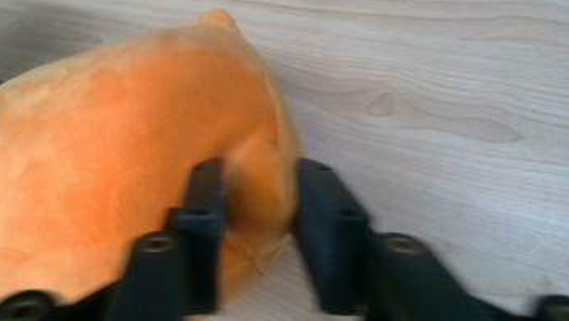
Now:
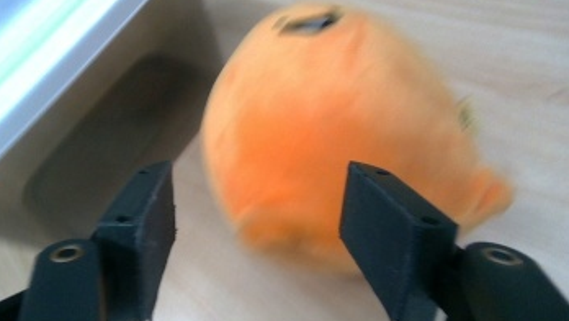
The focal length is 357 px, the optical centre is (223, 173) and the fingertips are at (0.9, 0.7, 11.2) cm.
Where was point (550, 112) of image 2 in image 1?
[369, 126]
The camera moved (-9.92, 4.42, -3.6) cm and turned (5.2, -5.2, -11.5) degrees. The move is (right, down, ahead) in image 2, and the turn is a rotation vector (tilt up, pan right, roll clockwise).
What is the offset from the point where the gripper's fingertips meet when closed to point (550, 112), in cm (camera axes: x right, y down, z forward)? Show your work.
In image 1: (369, 126)
Lens distortion: small
Corrected for the turn = (369, 126) rotated by (-5.2, 5.2, 11.5) degrees = (411, 192)
Shift in x = 411 - 550 = -139 px
Pixels from centre = 411 - 223 = 188 px
Depth = (focal length * move right - pixels from centre * move ahead) / shift = (357 * (-9.92) - 188 * (-3.6)) / (-139) = (-3541.44 - (-676.8)) / (-139) = -2864.64 / (-139) = 20.6 cm
Right of the camera ~ 19.1 cm
Down from the camera ~ -3.6 cm
Offset = (right, down, depth) - fingertips = (19.1, -3.6, 20.6) - (0.9, 0.7, 11.2) = (18.2, -4.3, 9.4) cm
Would closing now pinch that exact spot? no
